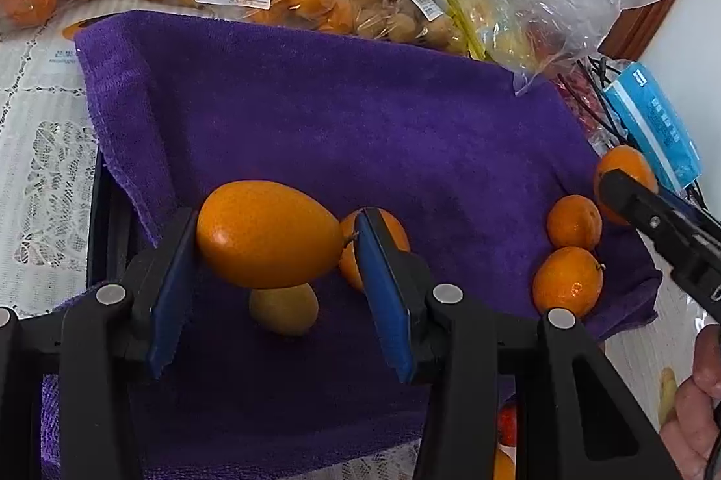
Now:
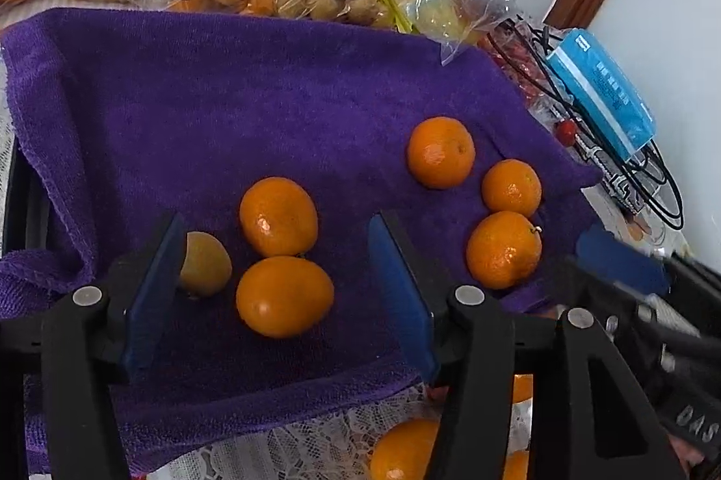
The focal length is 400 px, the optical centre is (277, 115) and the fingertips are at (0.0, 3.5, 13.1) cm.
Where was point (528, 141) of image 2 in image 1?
[589, 176]
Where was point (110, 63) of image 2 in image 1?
[194, 74]
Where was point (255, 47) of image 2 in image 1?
[341, 67]
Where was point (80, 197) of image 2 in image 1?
[172, 223]
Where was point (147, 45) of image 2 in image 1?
[234, 57]
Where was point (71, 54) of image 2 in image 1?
[154, 62]
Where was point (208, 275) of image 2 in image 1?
[295, 314]
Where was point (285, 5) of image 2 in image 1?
[365, 23]
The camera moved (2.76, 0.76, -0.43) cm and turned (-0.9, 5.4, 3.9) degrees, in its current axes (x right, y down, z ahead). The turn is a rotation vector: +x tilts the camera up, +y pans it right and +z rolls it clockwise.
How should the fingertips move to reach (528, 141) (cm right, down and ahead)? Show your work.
Match in image 1: (589, 176)
Lens distortion: too large to triangulate
Depth ≈ 26.0 cm
Right of the camera ≈ 19.0 cm
Down from the camera ≈ 1.9 cm
Offset = (right, down, depth) - fingertips = (19.0, 1.9, 26.0) - (0.0, 3.5, 13.1) = (19.0, -1.6, 12.9) cm
Would closing now pinch that exact spot? no
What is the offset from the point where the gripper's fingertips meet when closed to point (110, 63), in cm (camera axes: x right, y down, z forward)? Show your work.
Match in image 1: (194, 74)
Lens distortion: too large to triangulate
Depth ≈ 21.1 cm
Right of the camera ≈ -9.5 cm
Down from the camera ≈ -2.9 cm
Offset = (right, down, depth) - fingertips = (-9.5, -2.9, 21.1) - (0.0, 3.5, 13.1) = (-9.5, -6.4, 8.0) cm
Would closing now pinch that exact spot? no
